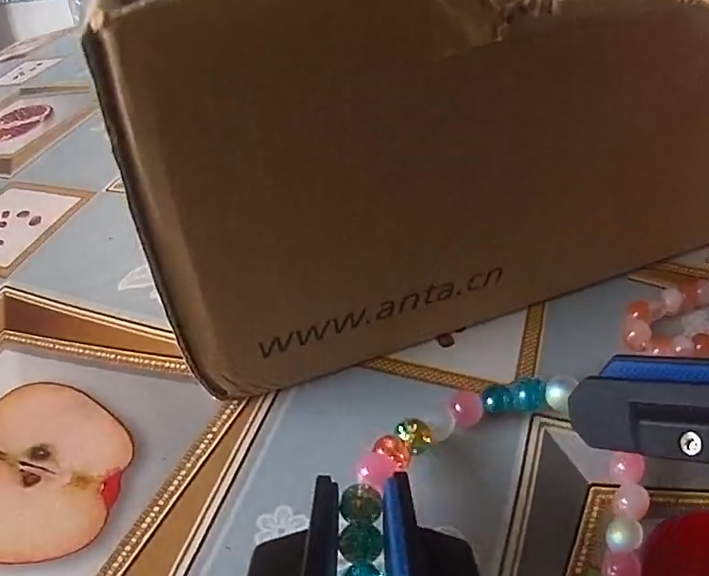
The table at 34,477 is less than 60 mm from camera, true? Nope.
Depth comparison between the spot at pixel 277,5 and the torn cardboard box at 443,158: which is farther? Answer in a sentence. The torn cardboard box at 443,158 lies farther out.
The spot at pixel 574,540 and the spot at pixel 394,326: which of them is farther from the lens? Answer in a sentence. The farther one is the spot at pixel 394,326.
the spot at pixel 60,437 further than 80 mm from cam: Yep.
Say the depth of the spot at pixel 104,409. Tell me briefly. Roughly 159 mm.
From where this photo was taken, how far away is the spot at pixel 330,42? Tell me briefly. 99 mm or so.
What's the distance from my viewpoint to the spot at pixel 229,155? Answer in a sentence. Its depth is about 107 mm.
